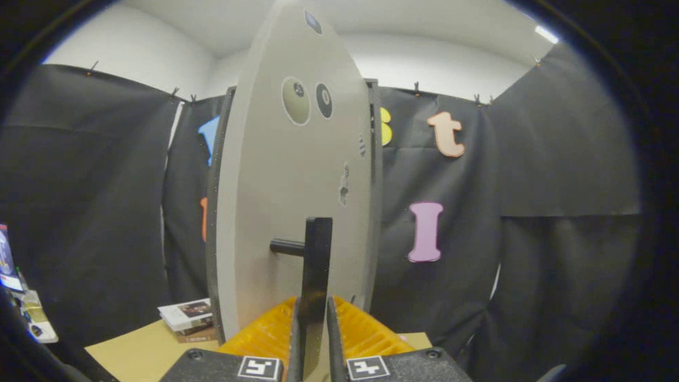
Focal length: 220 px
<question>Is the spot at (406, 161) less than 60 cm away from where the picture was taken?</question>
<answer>No</answer>
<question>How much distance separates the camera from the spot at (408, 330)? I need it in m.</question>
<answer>Estimated at 0.971 m.</answer>
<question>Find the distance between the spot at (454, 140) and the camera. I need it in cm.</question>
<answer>113.2 cm.</answer>
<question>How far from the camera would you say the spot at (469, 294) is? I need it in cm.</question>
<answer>Depth: 97.7 cm.</answer>
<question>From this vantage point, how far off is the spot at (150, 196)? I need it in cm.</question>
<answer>95.7 cm.</answer>
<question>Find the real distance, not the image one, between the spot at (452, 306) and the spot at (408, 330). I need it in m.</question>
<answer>I get 0.293 m.</answer>
